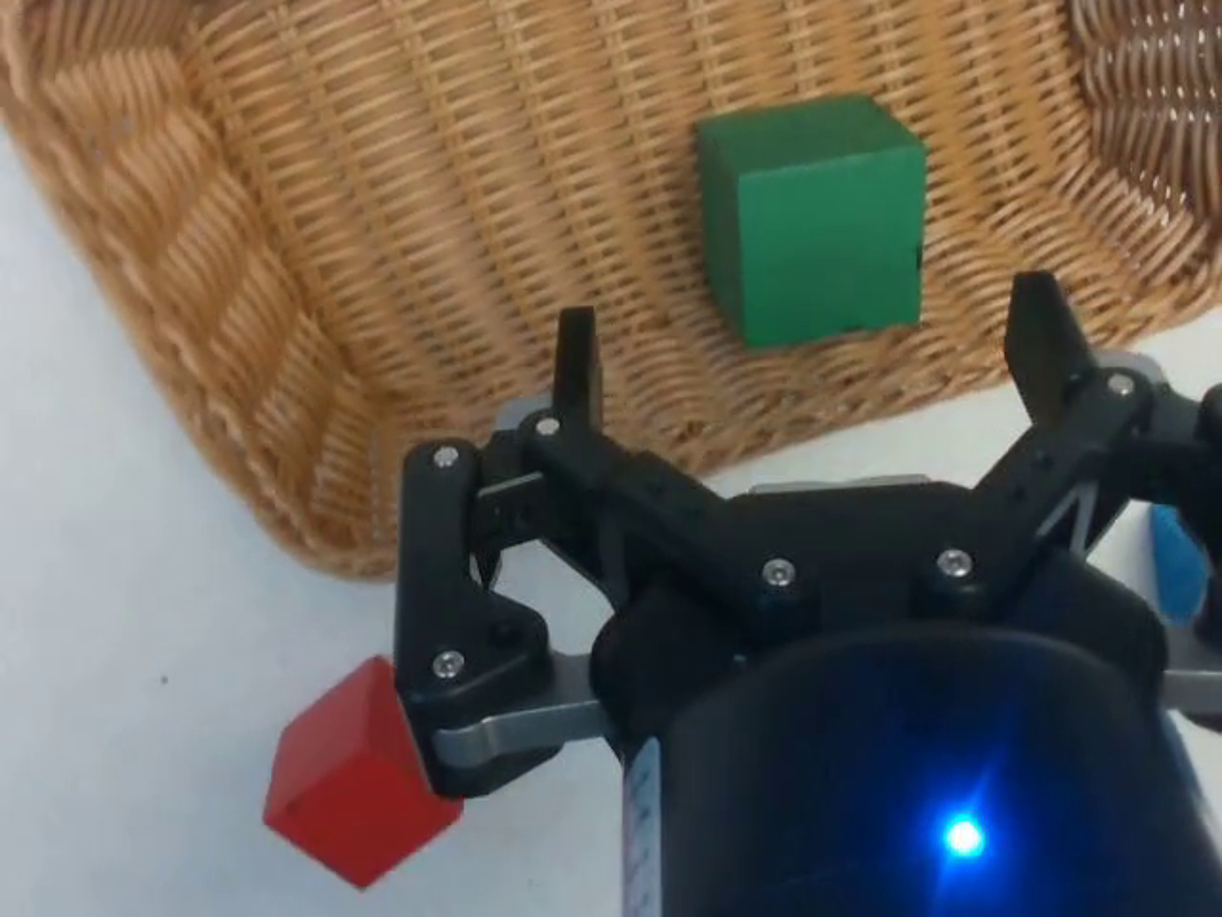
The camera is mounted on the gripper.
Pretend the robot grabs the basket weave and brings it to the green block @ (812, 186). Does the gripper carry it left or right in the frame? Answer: right
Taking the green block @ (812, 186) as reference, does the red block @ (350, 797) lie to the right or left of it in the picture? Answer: left
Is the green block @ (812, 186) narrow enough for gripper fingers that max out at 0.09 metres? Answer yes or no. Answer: Yes.
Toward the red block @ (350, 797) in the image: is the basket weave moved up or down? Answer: down
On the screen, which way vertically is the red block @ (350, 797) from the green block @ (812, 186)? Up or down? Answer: down
